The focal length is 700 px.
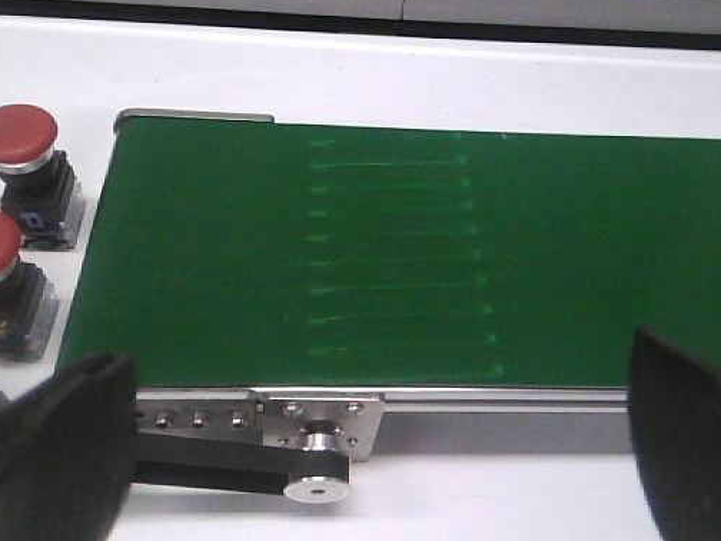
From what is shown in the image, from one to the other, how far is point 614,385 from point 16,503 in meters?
0.257

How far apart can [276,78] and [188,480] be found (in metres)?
0.294

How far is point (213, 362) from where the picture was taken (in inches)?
11.34

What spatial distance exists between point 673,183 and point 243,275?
227mm

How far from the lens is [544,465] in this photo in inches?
13.70

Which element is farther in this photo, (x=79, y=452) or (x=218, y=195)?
(x=218, y=195)

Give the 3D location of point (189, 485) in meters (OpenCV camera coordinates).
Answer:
(-0.069, 0.087, 0.294)

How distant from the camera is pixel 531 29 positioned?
536 millimetres

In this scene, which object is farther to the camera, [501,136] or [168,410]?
[501,136]

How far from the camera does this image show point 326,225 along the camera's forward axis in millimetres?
333

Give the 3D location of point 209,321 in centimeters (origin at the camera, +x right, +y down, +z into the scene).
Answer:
(-6.3, 2.1, 29.9)

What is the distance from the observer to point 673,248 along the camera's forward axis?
34.1 centimetres

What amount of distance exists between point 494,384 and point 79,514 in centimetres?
21.2

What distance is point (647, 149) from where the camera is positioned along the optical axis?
379 millimetres

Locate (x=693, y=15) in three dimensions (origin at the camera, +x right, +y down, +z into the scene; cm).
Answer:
(25.3, -19.4, 52.5)

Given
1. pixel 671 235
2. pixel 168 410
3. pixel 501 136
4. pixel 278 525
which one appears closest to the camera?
pixel 168 410

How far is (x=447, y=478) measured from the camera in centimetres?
34.1

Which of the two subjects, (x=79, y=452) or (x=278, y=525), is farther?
(x=278, y=525)

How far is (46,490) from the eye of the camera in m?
0.093

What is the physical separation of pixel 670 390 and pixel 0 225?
0.292m

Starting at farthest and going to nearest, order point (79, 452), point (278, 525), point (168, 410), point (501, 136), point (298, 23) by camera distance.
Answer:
point (298, 23) > point (501, 136) > point (278, 525) > point (168, 410) > point (79, 452)

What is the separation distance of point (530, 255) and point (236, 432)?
0.506 feet

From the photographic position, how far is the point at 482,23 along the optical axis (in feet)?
1.739
